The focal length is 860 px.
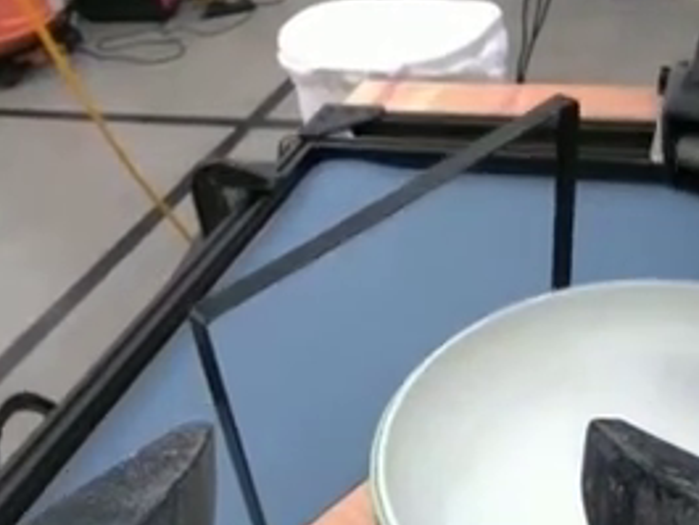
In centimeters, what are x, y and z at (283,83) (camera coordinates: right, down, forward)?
(-25.3, -67.3, 327.5)

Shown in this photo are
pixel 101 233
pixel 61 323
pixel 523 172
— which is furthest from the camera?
pixel 101 233

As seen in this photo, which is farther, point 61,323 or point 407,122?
point 61,323

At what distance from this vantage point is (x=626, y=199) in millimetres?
642

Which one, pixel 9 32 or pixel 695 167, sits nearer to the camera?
pixel 695 167

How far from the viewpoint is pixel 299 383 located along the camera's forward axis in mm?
521

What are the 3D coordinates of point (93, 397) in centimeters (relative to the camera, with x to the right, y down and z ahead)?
(-15.8, 8.3, 51.9)

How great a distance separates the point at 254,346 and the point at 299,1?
3.709 meters

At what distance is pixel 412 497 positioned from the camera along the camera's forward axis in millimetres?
332

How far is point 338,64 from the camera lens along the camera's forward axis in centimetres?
162.0

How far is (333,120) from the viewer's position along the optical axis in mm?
793

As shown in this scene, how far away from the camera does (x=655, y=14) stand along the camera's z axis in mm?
3253

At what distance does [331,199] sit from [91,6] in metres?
3.837

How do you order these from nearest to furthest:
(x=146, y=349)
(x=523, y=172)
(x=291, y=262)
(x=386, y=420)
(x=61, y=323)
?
(x=291, y=262)
(x=386, y=420)
(x=146, y=349)
(x=523, y=172)
(x=61, y=323)

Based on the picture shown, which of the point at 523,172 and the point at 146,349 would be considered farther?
the point at 523,172

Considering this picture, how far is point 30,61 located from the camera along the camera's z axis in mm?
3915

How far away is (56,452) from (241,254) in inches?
8.69

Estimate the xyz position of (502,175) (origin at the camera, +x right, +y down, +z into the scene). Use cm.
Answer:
(12.3, -6.9, 69.9)

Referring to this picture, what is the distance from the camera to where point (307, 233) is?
0.666 metres

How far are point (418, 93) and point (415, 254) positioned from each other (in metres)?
0.272

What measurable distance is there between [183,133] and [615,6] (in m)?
1.736

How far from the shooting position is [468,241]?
2.060ft

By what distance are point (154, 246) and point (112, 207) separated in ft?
1.082
